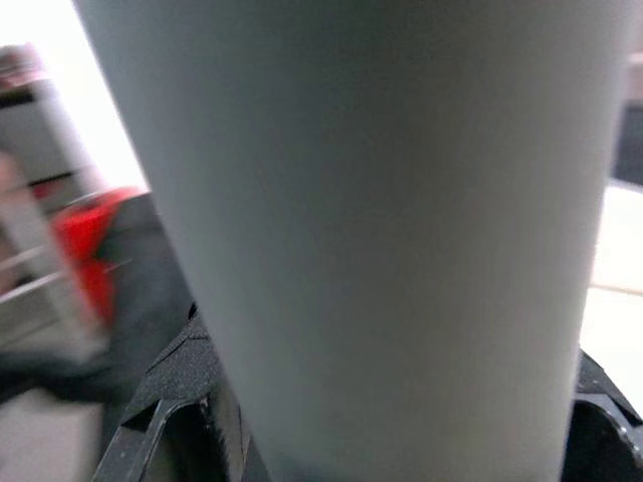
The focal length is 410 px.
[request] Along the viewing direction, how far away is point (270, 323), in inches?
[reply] 2.0 in
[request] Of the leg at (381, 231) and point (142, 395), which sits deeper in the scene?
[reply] point (142, 395)
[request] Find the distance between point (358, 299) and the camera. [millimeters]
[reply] 45 mm
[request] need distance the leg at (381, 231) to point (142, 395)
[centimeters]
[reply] 4.8 cm
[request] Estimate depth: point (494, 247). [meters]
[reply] 0.042 m
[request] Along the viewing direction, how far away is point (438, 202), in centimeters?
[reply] 3.9 cm
